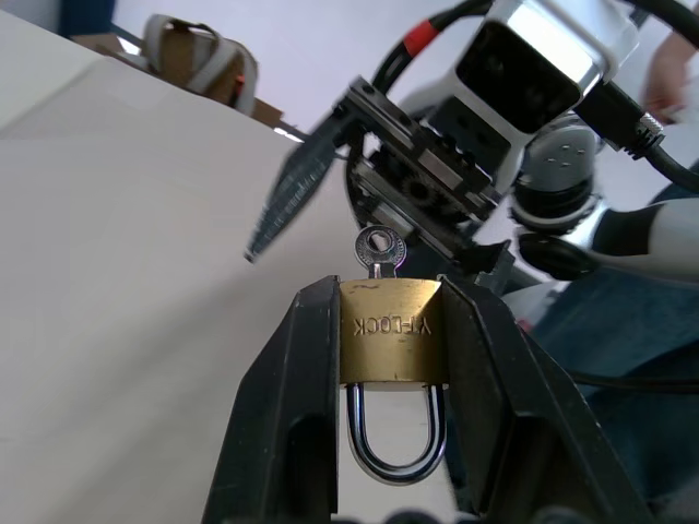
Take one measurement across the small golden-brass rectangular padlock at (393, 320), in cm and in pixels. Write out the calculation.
Real size ≈ 2.2 cm
Edges: (393, 278), (393, 381)
Size in the image = 381 - 278 = 103 px
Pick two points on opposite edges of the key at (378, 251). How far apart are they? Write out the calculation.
Real size ≈ 1.3 cm
Edges: (355, 251), (405, 251)
Size in the image = 405 - 355 = 50 px
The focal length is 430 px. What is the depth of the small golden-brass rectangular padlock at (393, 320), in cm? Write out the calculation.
Depth = focal length * real size / size in the image = 430 * 2.2 / 103 = 9.2 cm
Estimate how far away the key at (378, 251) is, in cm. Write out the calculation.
Depth = focal length * real size / size in the image = 430 * 1.3 / 50 = 11.2 cm
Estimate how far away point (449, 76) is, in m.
0.153
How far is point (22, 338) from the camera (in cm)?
23.6
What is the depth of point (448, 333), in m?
0.090
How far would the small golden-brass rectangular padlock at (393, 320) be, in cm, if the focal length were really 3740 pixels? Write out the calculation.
Depth = focal length * real size / size in the image = 3740 * 2.2 / 103 = 79.9 cm
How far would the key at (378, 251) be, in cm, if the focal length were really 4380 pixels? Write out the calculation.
Depth = focal length * real size / size in the image = 4380 * 1.3 / 50 = 113.9 cm
